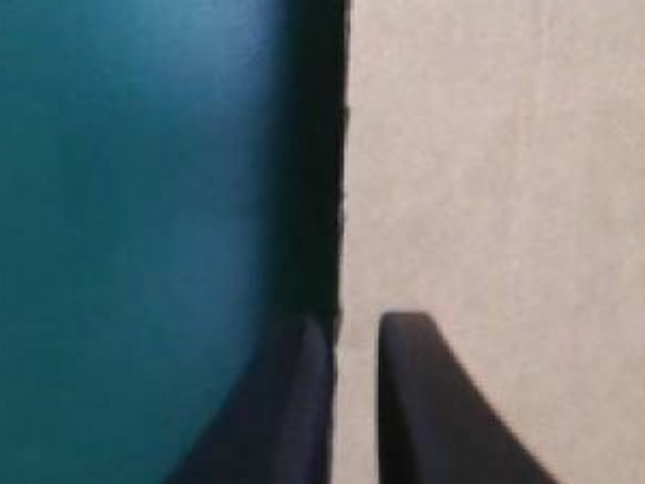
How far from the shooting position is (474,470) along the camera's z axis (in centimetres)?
8.6

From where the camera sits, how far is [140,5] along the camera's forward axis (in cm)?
20.3

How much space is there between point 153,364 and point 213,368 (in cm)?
1.2

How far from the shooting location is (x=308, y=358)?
0.106 metres

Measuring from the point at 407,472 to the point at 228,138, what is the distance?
12.9 centimetres

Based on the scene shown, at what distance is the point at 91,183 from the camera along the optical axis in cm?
20.9

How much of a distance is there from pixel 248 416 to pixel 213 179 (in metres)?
0.122

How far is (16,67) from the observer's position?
201 millimetres

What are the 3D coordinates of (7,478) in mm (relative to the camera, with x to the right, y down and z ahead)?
(-62, 46, 220)

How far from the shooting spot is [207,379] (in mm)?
223

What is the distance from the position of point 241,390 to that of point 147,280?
4.68 inches

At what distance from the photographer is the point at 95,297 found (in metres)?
0.215

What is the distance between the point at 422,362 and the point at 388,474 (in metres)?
0.012

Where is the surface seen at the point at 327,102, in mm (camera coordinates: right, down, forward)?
(1, -28, 213)

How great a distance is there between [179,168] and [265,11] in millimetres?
36

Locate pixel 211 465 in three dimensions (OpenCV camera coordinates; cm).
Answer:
(-0.9, 1.8, 8.8)

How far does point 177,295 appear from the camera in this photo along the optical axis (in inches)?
8.56

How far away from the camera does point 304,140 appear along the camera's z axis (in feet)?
0.703
